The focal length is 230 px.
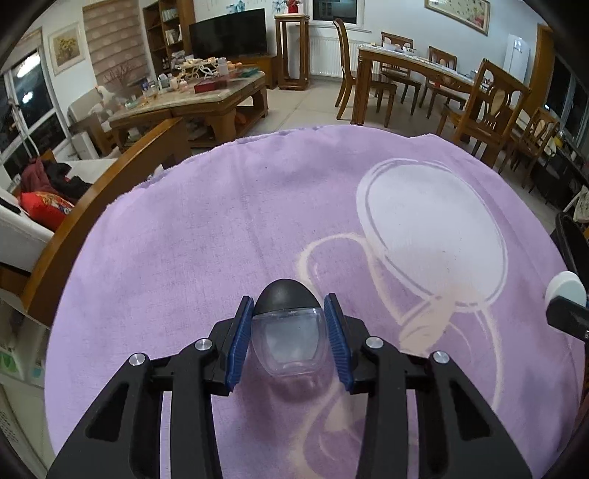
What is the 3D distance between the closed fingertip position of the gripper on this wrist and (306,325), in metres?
0.022

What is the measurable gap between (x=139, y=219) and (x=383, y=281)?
194mm

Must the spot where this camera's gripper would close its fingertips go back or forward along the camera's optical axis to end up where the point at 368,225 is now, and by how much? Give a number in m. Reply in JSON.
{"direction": "forward", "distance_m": 0.031}

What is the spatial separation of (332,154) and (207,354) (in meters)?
0.199

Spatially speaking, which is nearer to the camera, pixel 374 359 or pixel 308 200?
pixel 374 359

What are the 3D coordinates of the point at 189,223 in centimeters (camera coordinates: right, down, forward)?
(-7.6, -1.7, 16.0)

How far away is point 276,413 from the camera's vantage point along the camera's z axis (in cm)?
9.3

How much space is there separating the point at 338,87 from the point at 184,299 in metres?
3.370

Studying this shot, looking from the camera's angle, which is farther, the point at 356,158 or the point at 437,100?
the point at 437,100

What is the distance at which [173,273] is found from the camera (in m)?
0.137

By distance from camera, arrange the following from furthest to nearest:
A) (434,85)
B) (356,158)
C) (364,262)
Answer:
(434,85) → (356,158) → (364,262)

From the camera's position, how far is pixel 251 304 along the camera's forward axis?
11.0 centimetres

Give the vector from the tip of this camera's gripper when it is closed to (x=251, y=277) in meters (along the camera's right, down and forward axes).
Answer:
(-0.024, -0.016, 0.009)

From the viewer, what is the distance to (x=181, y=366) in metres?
0.060

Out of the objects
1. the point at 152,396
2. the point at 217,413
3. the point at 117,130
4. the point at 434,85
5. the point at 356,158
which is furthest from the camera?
the point at 434,85

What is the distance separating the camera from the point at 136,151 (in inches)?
22.32

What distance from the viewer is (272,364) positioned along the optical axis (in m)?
0.105

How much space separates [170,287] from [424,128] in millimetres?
2675

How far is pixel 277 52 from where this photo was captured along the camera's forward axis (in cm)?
211.1

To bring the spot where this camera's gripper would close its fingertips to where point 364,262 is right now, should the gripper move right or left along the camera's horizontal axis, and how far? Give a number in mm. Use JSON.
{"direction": "right", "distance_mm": 49}

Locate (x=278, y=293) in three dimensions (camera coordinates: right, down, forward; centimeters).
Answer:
(-0.6, 2.5, 11.8)

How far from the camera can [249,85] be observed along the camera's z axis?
137.8 cm

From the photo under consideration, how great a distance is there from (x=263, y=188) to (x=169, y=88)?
2.085 meters

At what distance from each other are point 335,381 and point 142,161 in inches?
30.43

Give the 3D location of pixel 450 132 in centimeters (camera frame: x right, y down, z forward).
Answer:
(183.4, -130.4, 189.1)

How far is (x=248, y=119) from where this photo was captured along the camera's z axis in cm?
163.4
